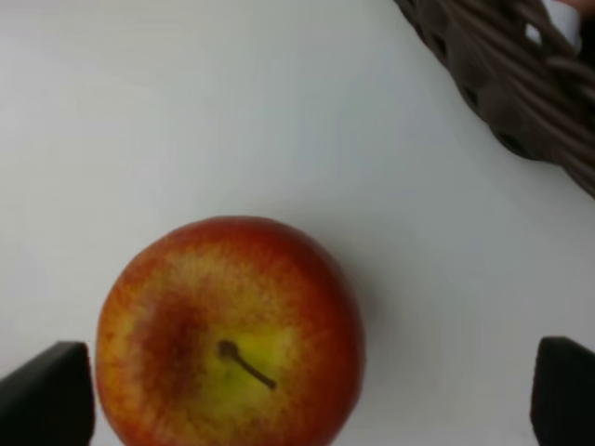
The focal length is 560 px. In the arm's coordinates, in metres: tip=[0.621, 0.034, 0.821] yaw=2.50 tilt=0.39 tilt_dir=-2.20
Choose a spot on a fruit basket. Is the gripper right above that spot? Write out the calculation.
Fruit basket: at (527, 87)
Where the gripper would land: (314, 345)
Offset right in the image ≈ 0.043 m
Offset up in the image ≈ 0.058 m
Image right, in the arm's axes = (cos(yaw), sin(yaw)) = (cos(2.50), sin(2.50)) = (-0.801, 0.598)
Image up, in the arm's axes = (-sin(yaw), cos(yaw)) = (-0.598, -0.801)
Move = offset right × image right + offset up × image up = 0.043 × (-0.801, 0.598) + 0.058 × (-0.598, -0.801) = (-0.069, -0.021) m
Goal = tip + move = (0.621, 0.034) + (-0.069, -0.021) = (0.552, 0.013) m
Length of the move = √((-0.069)² + (-0.021)²) = 0.072 m
Lined up (within 0.02 m)? 0.072 ≥ 0.02, so no
